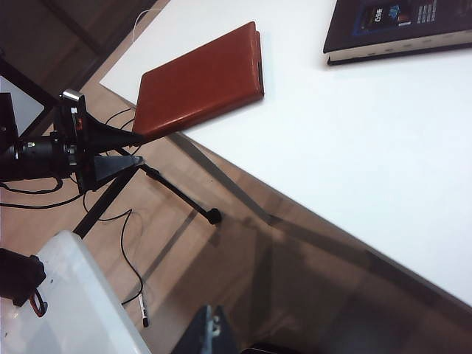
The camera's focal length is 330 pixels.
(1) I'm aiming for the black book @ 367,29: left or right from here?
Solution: right
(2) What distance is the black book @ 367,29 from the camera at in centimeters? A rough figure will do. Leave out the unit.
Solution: 38
